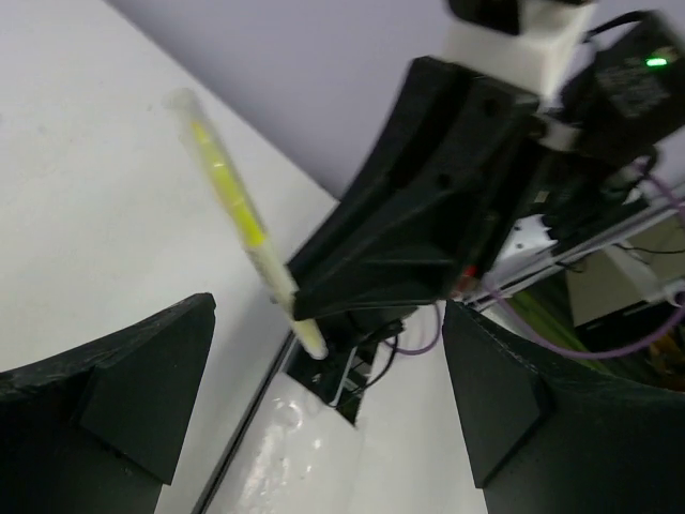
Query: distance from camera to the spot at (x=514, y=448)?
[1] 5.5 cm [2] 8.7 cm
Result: [2]
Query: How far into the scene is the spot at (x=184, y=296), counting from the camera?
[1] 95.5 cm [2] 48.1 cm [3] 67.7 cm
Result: [2]
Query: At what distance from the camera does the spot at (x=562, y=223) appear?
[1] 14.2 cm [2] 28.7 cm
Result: [2]
